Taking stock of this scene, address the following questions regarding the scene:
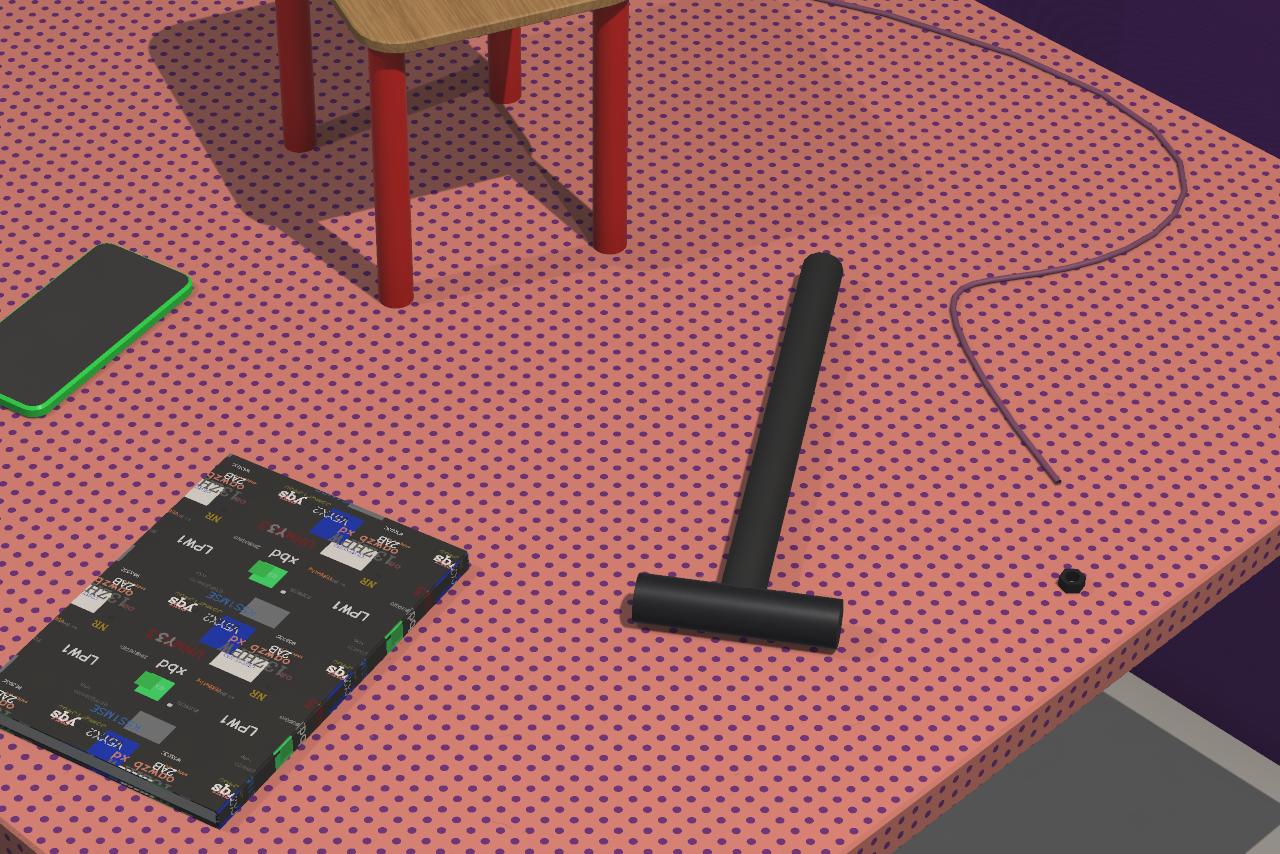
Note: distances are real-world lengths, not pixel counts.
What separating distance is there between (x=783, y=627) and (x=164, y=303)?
456mm

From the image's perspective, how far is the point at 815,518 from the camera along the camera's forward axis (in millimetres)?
2137

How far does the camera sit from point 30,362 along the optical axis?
222.3 cm

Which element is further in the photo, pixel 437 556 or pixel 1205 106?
pixel 1205 106

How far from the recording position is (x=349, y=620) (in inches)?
80.75

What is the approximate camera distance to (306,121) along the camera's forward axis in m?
2.385

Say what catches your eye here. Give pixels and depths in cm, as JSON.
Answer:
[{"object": "nut", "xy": [1070, 577], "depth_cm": 209.8}, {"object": "book", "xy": [223, 638], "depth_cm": 203.9}]

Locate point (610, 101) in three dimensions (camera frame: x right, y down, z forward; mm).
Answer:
(-17, -190, 2249)

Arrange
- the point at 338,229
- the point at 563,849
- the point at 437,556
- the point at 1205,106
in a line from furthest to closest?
the point at 1205,106
the point at 338,229
the point at 437,556
the point at 563,849

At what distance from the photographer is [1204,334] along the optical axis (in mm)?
2266

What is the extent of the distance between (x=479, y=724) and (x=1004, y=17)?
0.737 metres

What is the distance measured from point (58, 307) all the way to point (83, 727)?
1.182 ft

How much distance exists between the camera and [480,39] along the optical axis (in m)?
2.496

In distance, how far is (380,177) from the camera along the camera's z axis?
2.220 metres

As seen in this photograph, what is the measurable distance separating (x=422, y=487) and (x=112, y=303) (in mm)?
244

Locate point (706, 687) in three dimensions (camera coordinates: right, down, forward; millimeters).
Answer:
(35, 137, 2032)

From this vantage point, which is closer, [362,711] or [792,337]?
[362,711]

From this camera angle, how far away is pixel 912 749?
78.66 inches
